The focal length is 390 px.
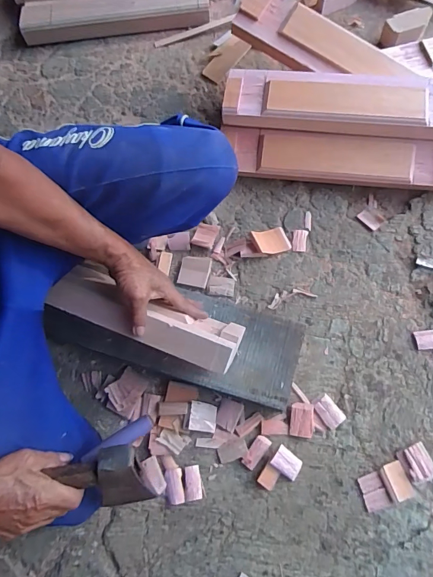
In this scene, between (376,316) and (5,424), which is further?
(376,316)

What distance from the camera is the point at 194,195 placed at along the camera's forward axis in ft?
1.723

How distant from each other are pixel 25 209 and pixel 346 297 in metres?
0.573

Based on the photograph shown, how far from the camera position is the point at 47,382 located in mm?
570

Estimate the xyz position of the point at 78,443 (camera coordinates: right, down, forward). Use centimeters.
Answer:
(-20.4, 22.7, 58.8)

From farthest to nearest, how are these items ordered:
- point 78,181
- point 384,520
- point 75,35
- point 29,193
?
1. point 75,35
2. point 384,520
3. point 78,181
4. point 29,193

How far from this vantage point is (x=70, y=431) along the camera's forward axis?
0.576m

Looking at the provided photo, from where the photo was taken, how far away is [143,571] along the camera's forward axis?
634 millimetres

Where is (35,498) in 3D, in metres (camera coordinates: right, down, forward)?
(-0.217, 0.250, 0.482)

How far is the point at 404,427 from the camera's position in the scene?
66.8 cm

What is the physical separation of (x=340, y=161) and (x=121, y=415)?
648mm

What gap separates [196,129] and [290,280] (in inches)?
14.42

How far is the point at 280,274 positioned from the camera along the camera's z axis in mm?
777

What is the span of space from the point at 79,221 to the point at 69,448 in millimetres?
323

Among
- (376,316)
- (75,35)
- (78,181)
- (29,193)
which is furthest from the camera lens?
(75,35)

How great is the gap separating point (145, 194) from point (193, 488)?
47.4cm

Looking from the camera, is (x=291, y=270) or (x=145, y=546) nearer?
(x=145, y=546)

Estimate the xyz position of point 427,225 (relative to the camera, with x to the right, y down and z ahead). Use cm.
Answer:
(43.1, -13.1, 78.8)

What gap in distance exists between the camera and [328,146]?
2.586 feet

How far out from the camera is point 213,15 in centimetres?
100.0

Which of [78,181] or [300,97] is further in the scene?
[300,97]

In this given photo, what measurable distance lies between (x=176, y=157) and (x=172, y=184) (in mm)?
36

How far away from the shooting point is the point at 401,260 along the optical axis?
0.769 metres
